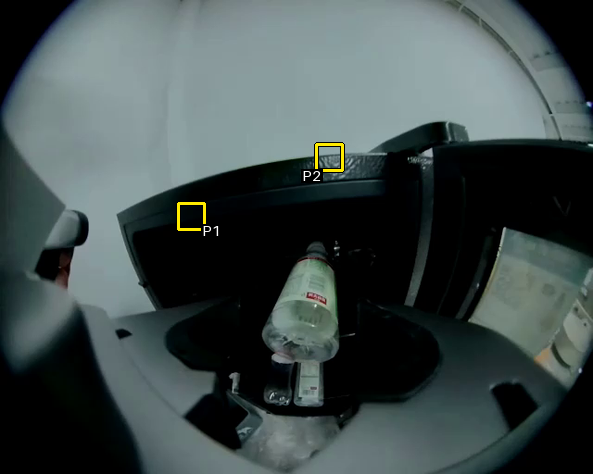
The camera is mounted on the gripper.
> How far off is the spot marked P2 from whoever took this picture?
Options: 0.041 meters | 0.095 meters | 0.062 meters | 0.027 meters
0.095 meters
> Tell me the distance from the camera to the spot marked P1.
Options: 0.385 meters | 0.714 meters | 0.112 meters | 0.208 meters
0.112 meters
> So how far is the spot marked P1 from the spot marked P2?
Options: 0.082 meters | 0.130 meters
0.130 meters
